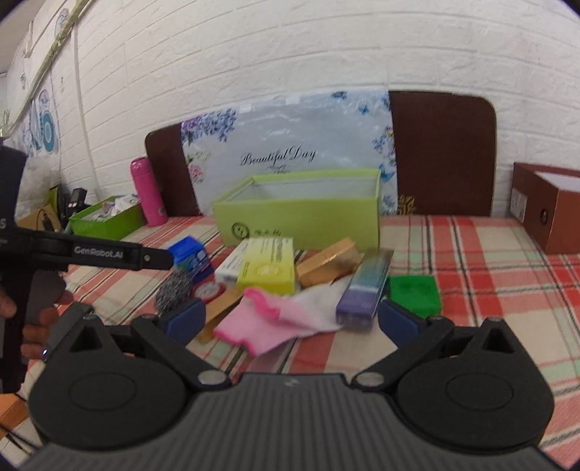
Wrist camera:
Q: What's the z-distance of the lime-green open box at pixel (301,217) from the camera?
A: The depth is 41 centimetres.
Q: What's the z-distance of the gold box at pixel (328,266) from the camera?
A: The depth is 32 centimetres.
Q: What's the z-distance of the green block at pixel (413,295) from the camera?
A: The depth is 28 centimetres.
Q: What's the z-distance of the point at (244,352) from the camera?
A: The depth is 27 centimetres.
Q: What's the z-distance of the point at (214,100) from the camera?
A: The depth is 56 centimetres.
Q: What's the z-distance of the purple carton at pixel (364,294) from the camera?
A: The depth is 28 centimetres.
